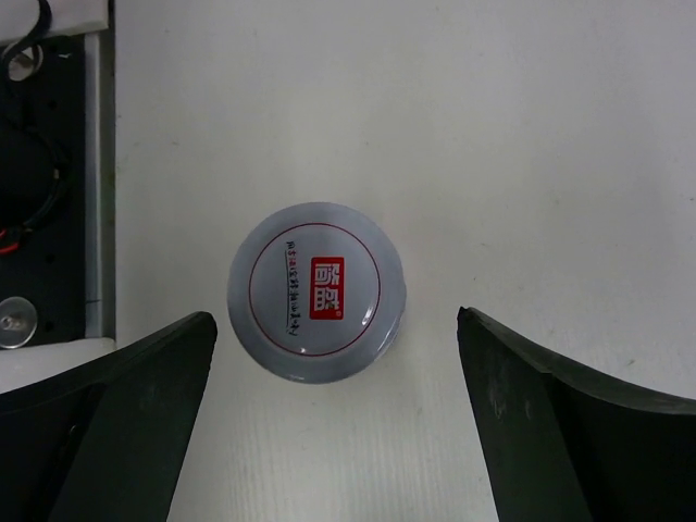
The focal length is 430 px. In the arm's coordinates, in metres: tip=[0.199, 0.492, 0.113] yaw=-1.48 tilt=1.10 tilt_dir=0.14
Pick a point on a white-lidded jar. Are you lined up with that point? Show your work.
White-lidded jar: pixel (315, 291)
Going straight down, the gripper lands at: (335, 319)
Gap right in the image ~ -0.005 m
Gap up in the image ~ 0.008 m
Image right, in the arm's axes = (cos(yaw), sin(yaw)) = (cos(-1.48), sin(-1.48)) = (0.091, -0.996)
Image up, in the arm's axes = (-sin(yaw), cos(yaw)) = (0.996, 0.091)
Move = gap right * image right + gap up * image up = -0.005 * (0.091, -0.996) + 0.008 * (0.996, 0.091) = (0.008, 0.006) m
New position = tip + move = (0.199, 0.492) + (0.008, 0.006) = (0.207, 0.498) m
Length of the move = sqrt(0.008**2 + 0.006**2) = 0.010 m
Lined up (within 0.02 m)? 0.010 < 0.02, so yes
